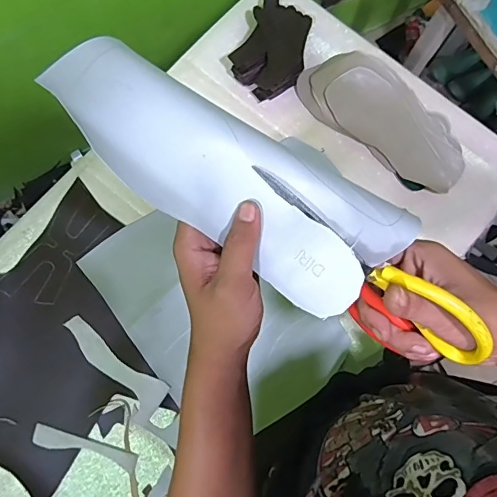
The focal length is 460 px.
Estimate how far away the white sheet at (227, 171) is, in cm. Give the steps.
Edge pixels: (46, 71), (376, 266)
Physical span ≈ 26.9 cm
Apparent span = √((376 - 46)² + (266 - 71)²) = 383 px
Depth = focal length × physical span / apparent span = 460 × 26.9 / 383 = 32.3 cm
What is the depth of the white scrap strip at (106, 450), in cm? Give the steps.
Edge pixels: (33, 433), (136, 464)
Physical span ≈ 16.4 cm
Apparent span = √((136 - 33)² + (464 - 433)²) = 108 px
Depth = focal length × physical span / apparent span = 460 × 16.4 / 108 = 69.9 cm
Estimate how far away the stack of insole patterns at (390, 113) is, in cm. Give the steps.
Edge pixels: (306, 69), (460, 177)
Physical span ≈ 32.8 cm
Apparent span = √((460 - 306)² + (177 - 69)²) = 188 px
Depth = focal length × physical span / apparent span = 460 × 32.8 / 188 = 80.3 cm
